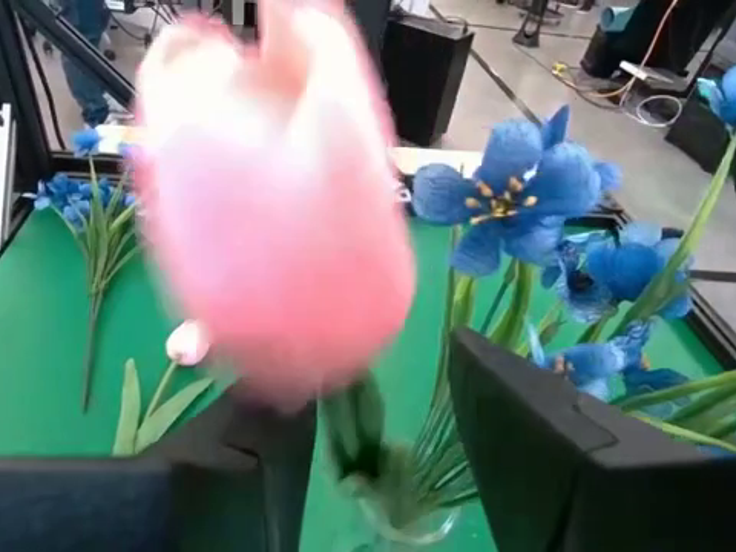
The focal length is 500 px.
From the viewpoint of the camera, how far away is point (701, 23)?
3343 mm

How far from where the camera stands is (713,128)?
2961 mm

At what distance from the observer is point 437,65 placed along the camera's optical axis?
2385mm

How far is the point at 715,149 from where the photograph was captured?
294.5cm

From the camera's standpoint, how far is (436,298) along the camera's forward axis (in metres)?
0.525

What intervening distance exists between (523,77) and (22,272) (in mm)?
3941

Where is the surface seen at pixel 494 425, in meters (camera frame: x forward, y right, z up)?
(0.082, 0.020, -0.024)

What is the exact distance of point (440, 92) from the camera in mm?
2448

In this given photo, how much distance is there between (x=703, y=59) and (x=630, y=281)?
4.180 meters

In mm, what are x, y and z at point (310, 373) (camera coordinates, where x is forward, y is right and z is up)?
(75, -9, -15)

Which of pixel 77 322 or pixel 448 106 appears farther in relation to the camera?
pixel 448 106

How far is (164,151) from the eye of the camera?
0.216 feet

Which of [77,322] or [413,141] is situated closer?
[77,322]

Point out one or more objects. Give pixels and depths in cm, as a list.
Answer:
- blue-blossom spray (561, 200): 10.1 cm
- pink tulip (278, 215): 6.8 cm

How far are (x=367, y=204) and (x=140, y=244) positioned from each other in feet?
1.594

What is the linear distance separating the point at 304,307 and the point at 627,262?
137 mm

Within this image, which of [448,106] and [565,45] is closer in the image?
[448,106]

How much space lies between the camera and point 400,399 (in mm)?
422
